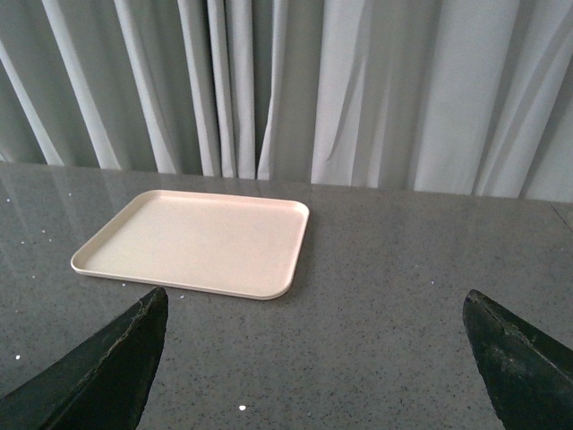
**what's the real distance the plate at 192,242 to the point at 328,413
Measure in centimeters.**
30.9 centimeters.

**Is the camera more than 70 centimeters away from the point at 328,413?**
No.

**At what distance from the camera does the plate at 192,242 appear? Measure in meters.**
0.525 meters.

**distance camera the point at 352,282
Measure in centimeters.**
45.2 centimeters.

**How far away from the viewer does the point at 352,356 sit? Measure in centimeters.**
36.0 centimeters.

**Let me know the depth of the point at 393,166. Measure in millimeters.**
651 millimeters.

